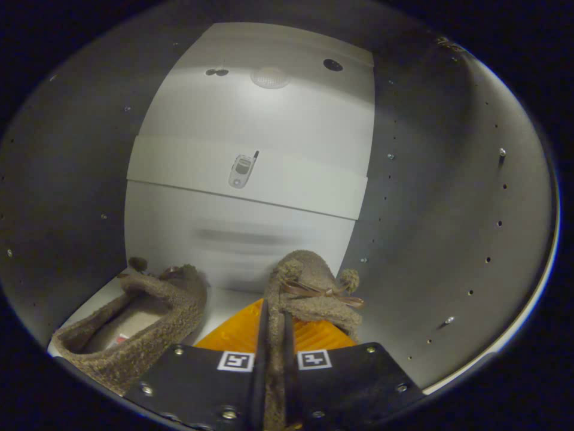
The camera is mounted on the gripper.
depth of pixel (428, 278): 134 mm.
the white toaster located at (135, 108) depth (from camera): Not found.
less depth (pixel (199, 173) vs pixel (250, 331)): Pixel (250, 331).
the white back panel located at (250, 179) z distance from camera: 251 mm.
